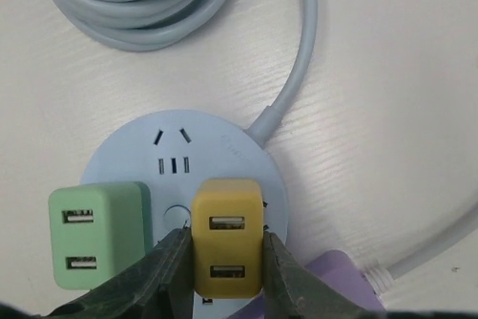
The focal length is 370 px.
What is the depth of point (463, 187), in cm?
19.5
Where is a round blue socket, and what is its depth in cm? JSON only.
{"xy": [170, 150], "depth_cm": 18.4}
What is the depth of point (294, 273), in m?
0.10
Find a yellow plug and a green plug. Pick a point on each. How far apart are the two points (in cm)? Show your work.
Yellow plug: at (227, 204), depth ≈ 14.1 cm
Green plug: at (99, 221), depth ≈ 15.2 cm
Difference in the image plane ≈ 5.3 cm
Depth difference = 15.2 - 14.1 = 1.1 cm
Total distance = sqrt(difference in the image plane^2 + depth difference^2) = sqrt(5.3^2 + 1.1^2) = 5.4 cm
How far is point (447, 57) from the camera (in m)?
0.19
